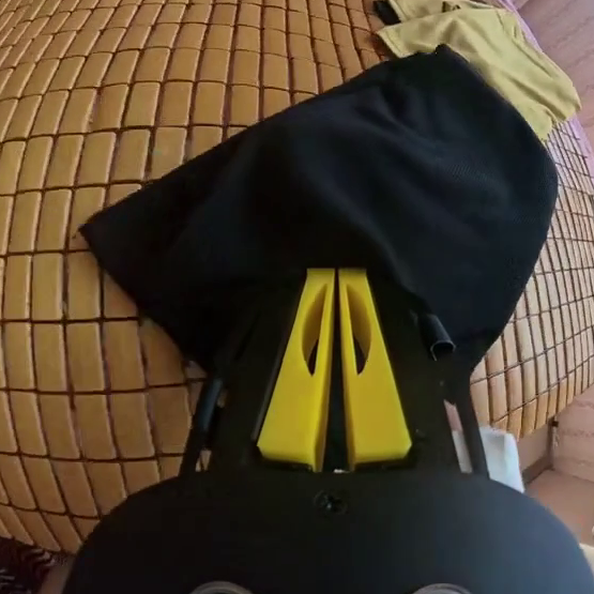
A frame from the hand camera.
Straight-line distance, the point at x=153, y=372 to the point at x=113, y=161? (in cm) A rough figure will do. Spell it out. Twelve centimetres.
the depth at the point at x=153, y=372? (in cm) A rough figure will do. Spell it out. Fourteen centimetres.
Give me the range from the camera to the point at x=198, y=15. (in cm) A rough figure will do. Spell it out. Seventeen centimetres.
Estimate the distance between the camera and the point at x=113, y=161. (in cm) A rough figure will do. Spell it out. Fourteen centimetres.
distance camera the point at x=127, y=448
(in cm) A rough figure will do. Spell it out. Thirteen centimetres.
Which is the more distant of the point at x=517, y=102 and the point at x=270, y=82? The point at x=517, y=102.
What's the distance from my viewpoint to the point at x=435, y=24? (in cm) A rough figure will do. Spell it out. Twenty centimetres.
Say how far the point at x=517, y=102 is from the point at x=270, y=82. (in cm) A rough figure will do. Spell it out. Twenty-six centimetres.
